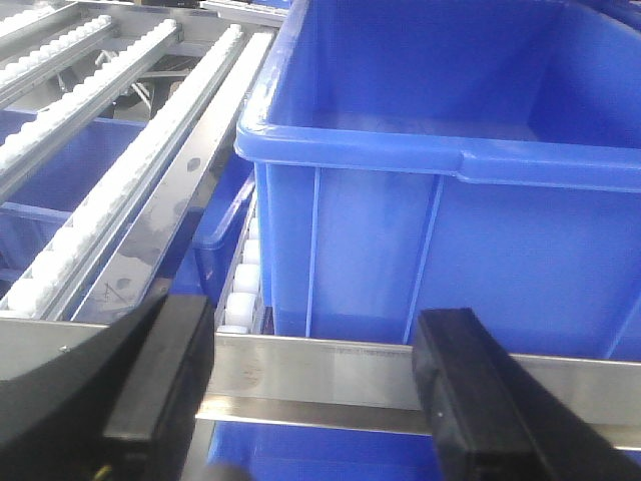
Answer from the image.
> What depth would a depth sensor at the camera report for point (x=194, y=361) in millimetres?
It's about 103 mm away.
> What depth would a depth sensor at the camera report for point (x=124, y=287) in millimetres?
It's about 388 mm away.
> What depth would a depth sensor at the camera report for point (x=245, y=58) in millimetres?
It's about 917 mm away.
> What depth would a depth sensor at the camera report for point (x=621, y=421) in millimetres?
It's about 373 mm away.
> What depth would a depth sensor at the camera report for point (x=137, y=293) in millimetres?
It's about 383 mm away.
